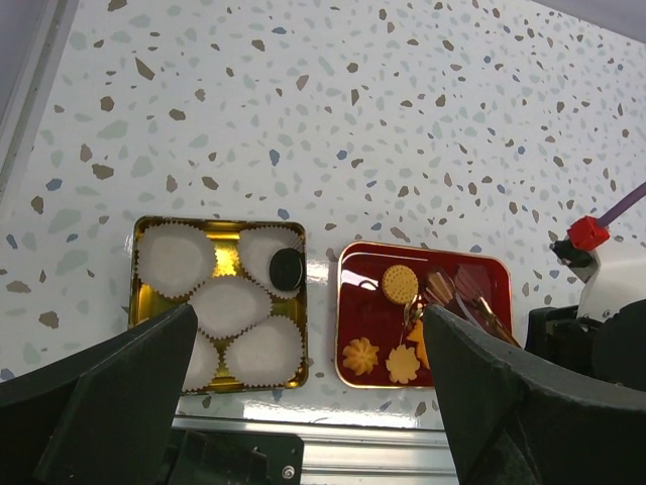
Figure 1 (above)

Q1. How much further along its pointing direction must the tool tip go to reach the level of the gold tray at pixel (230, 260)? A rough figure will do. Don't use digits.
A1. Nineteen centimetres

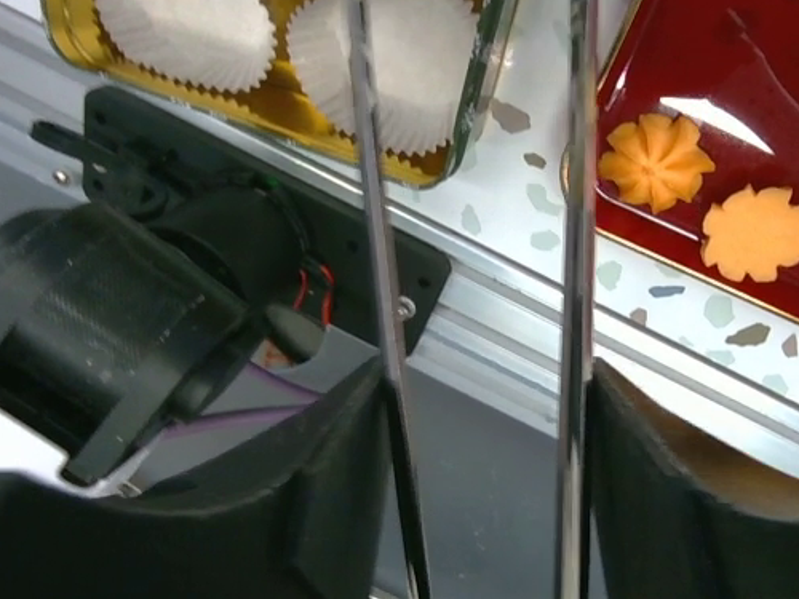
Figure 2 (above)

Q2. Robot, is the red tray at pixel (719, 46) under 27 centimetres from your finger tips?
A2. Yes

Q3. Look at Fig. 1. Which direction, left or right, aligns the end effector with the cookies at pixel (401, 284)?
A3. Right

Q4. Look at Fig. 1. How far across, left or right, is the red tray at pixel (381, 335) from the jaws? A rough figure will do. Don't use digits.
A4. Seven centimetres to the right

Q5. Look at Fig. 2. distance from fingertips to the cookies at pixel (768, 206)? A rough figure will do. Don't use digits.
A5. Sixteen centimetres

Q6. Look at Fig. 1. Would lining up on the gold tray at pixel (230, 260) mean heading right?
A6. No

